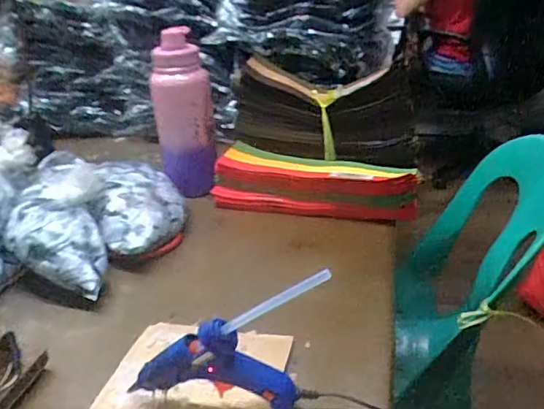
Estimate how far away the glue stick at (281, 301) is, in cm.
36.8
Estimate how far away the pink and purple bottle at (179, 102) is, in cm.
77.9
